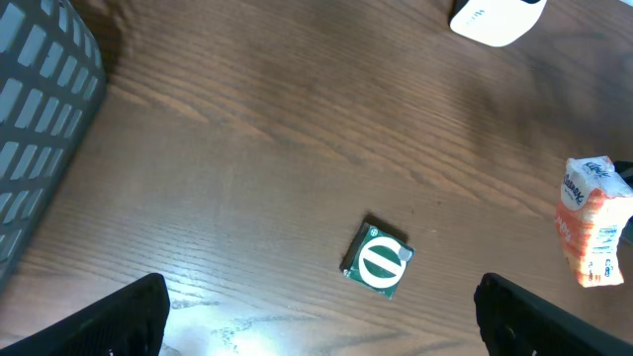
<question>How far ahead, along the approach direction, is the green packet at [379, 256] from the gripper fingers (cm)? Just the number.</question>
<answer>21.0</answer>
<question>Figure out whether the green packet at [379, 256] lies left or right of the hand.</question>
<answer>right</answer>
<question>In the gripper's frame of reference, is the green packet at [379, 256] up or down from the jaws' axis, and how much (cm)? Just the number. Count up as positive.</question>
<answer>-16.0</answer>
